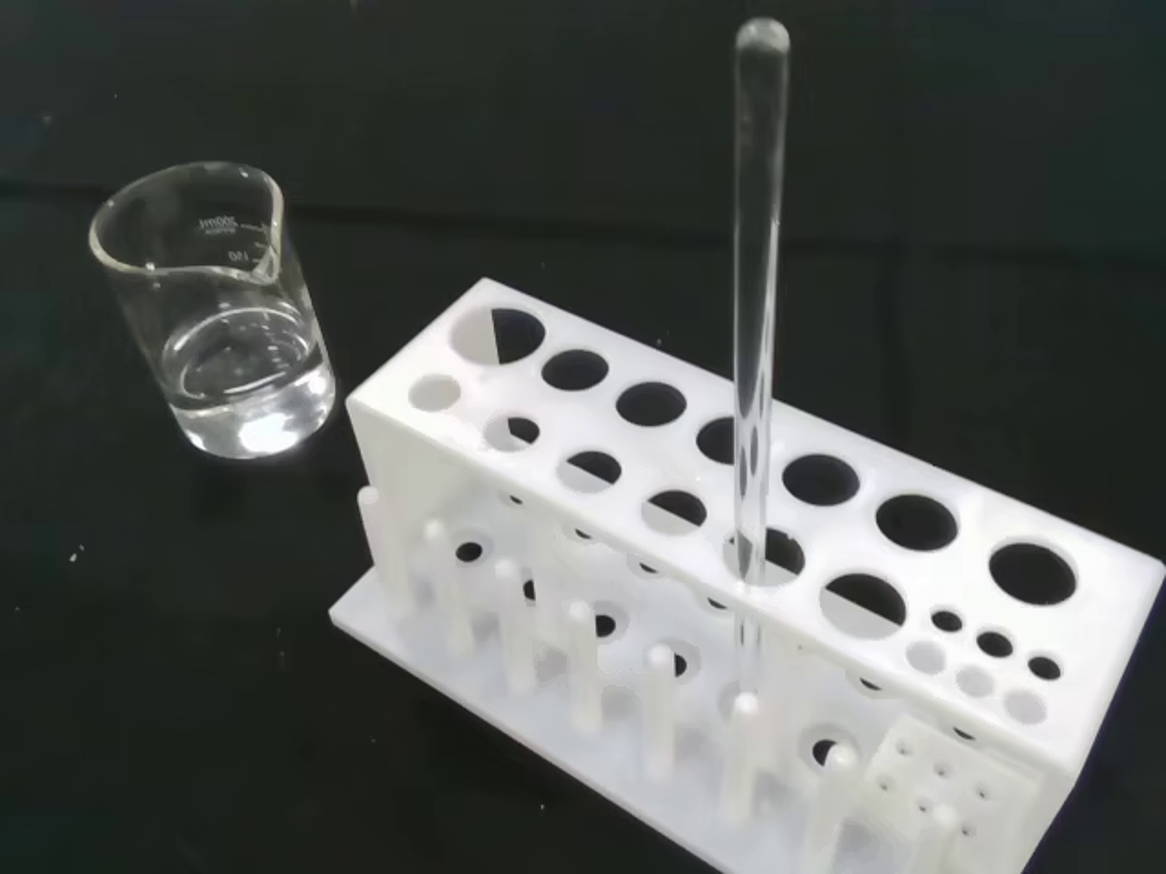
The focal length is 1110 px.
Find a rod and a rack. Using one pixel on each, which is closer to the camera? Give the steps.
Rod: at (756, 328), depth ≈ 21.4 cm
Rack: at (602, 527), depth ≈ 30.7 cm
Depths: 21.4 < 30.7
Answer: rod
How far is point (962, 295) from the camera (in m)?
0.498
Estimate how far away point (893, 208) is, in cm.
54.4
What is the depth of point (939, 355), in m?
0.473
